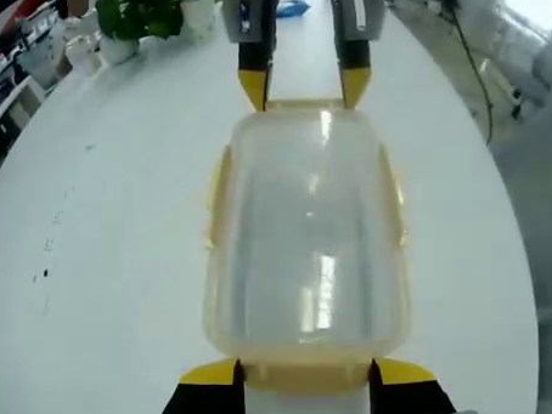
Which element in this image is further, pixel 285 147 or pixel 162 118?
pixel 162 118

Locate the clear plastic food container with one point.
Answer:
(307,233)

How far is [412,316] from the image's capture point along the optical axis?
173 mm

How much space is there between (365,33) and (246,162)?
133mm

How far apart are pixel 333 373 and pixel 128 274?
209mm

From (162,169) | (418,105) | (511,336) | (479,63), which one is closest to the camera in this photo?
(511,336)

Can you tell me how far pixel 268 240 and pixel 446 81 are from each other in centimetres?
43.5

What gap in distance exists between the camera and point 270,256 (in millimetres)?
170

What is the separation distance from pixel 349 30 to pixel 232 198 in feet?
0.483

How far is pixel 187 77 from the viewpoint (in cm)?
39.6

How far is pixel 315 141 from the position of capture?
0.205 metres

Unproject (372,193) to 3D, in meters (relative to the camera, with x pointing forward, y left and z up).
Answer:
(0.184, -0.072, 0.011)

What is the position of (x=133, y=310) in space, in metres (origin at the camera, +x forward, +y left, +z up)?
(0.198, 0.135, -0.089)

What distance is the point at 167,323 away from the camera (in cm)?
19.0

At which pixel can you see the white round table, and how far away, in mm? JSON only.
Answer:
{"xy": [90, 253], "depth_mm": 235}

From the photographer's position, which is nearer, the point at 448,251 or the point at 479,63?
the point at 448,251

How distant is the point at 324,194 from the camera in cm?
18.5

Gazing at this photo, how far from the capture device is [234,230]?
0.183 m

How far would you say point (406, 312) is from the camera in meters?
0.173
